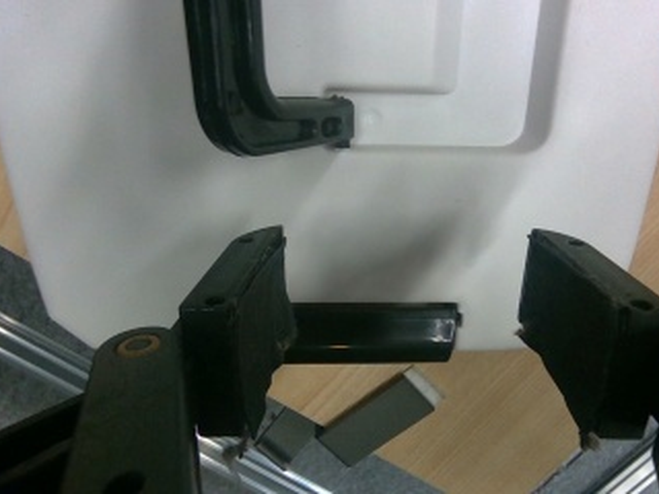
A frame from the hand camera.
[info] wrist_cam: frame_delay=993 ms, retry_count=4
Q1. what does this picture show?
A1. a robot gripper's black fingers are open over a white plastic panel with black fittings on it.

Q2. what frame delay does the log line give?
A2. 993 ms

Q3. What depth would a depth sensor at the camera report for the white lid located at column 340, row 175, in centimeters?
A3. It's roughly 12.0 cm from the lens.

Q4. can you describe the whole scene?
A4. a white plastic panel with a recessed middle and black fittings sits on a light wood surface, with two dark gripper fingers reaching in from the sides. below it there are a couple of dark grey blocky pieces, and some shiny metal rails and grey flooring or fabric show near the bottom corners.

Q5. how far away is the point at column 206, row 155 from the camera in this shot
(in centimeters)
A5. 12.0 cm, roughly.

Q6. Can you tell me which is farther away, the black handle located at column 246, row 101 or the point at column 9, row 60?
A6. The farther one is the point at column 9, row 60.

